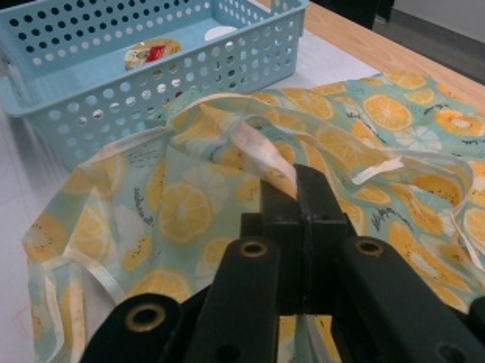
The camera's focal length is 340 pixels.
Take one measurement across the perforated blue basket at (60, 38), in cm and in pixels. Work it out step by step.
True size ≈ 28.0 cm
Edge pixels: (0, 98), (303, 18)
Size in the image = √((303 − 0)² + (98 − 18)²) = 313 px
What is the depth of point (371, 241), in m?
0.07
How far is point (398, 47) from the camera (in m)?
0.47
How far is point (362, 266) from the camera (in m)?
0.07
